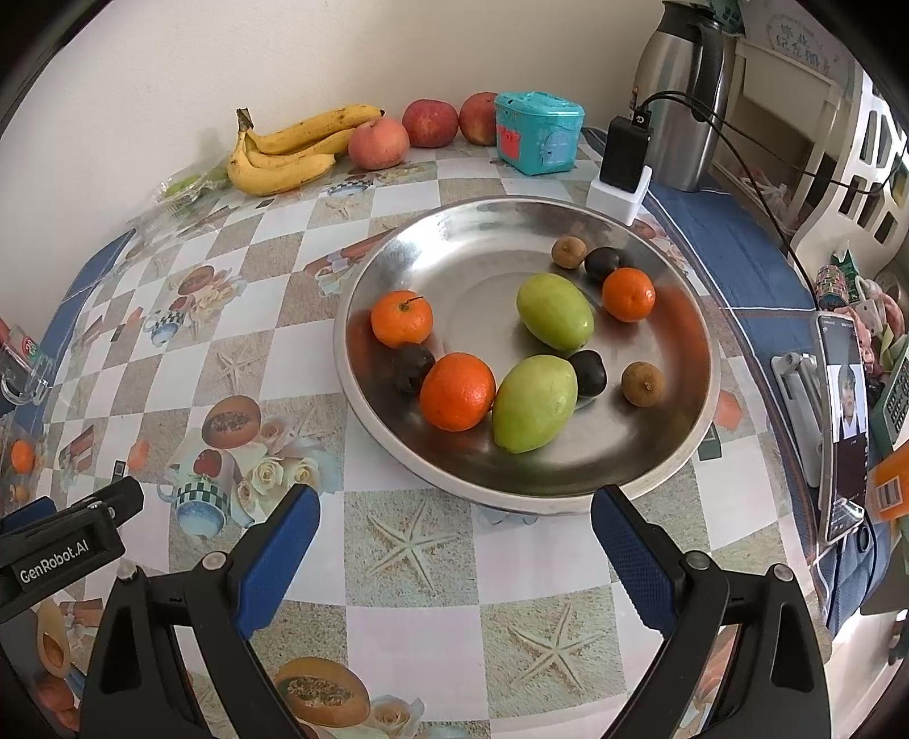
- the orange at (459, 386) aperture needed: 3.4 cm
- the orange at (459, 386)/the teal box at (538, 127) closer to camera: the orange
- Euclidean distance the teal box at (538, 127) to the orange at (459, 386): 29.0 cm
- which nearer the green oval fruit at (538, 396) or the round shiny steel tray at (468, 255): the green oval fruit
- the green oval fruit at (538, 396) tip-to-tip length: 5.2 cm
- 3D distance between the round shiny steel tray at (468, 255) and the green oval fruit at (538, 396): 14.4 cm
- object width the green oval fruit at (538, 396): 3.6 cm
